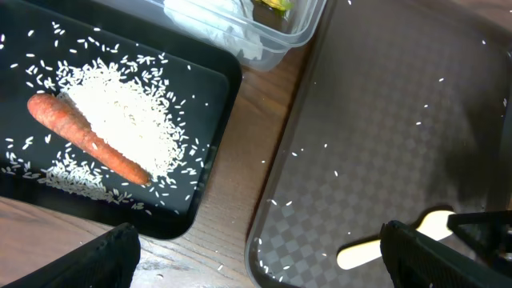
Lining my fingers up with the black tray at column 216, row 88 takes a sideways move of 4.6cm to the left.
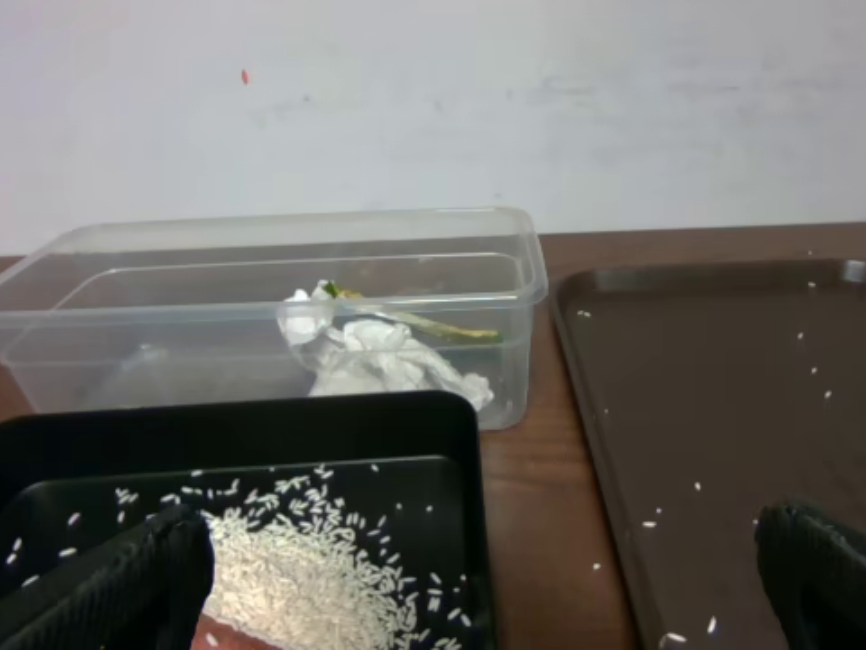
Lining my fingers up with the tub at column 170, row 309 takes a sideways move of 15.8cm to the left.
